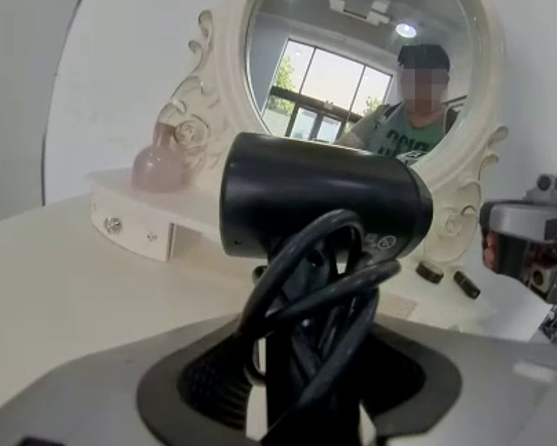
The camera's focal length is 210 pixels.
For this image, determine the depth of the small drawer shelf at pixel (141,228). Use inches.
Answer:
It's about 11.1 in away.
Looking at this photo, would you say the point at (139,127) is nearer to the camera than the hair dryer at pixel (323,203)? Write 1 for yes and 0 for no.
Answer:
0
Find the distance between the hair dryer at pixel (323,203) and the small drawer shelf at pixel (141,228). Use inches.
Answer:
~11.2 in
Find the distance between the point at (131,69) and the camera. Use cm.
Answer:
It's about 33.2 cm away.
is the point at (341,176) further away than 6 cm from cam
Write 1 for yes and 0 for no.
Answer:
1
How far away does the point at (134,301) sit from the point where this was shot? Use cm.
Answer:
22.8 cm, roughly.
